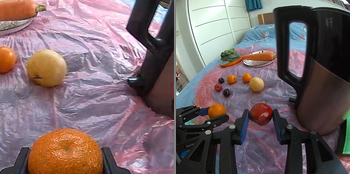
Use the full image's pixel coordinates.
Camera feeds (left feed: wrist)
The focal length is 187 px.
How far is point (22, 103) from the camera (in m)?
0.217
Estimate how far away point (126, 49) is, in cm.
32.1
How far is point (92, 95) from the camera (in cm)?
23.8
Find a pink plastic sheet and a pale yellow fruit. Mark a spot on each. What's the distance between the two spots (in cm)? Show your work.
Pink plastic sheet: pixel (32, 112), depth ~ 21.0 cm
Pale yellow fruit: pixel (46, 68), depth ~ 22.8 cm
Gap in the image plane ~ 5.6 cm
Depth gap = 22.8 - 21.0 = 1.8 cm
Distance = sqrt(gap in the image plane**2 + depth gap**2) = sqrt(5.6**2 + 1.8**2) = 5.9 cm
